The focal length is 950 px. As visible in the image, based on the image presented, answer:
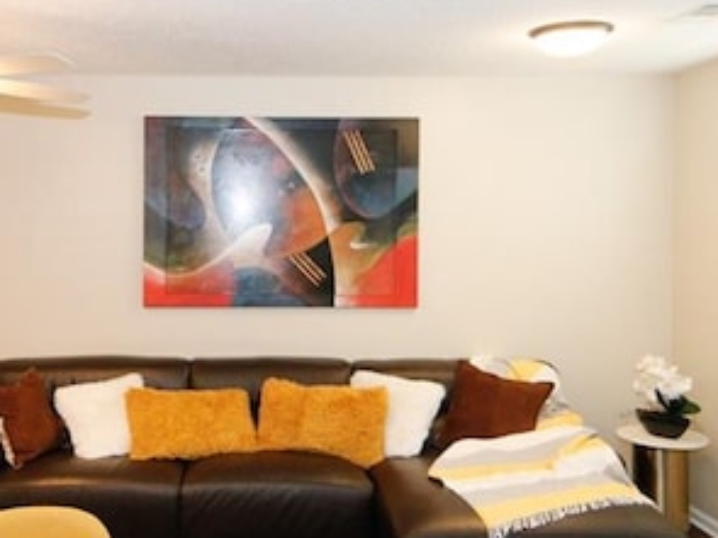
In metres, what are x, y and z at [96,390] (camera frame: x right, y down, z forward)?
(-1.33, 0.62, 4.69)

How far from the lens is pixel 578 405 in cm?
546

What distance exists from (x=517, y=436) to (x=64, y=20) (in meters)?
2.67

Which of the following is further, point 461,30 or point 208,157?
point 208,157

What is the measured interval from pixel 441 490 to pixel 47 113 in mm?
3035

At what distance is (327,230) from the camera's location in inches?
209

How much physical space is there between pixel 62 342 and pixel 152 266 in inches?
26.4

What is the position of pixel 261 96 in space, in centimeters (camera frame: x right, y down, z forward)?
(-54, -94, 531)

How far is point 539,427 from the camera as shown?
4.55 metres

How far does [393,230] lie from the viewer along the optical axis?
5343 millimetres

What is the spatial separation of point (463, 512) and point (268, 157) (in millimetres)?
2435

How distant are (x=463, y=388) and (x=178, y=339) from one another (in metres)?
1.63

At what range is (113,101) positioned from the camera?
528cm

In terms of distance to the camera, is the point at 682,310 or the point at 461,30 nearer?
the point at 461,30

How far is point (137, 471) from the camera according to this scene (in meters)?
4.28

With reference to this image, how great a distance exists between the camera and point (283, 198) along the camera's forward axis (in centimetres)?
527

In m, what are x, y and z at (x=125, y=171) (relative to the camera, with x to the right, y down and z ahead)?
(-1.30, -0.53, 5.28)

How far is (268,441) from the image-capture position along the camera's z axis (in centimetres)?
468

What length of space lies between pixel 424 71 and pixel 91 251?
2.07 m

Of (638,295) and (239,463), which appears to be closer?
(239,463)

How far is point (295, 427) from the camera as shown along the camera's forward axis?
469 centimetres
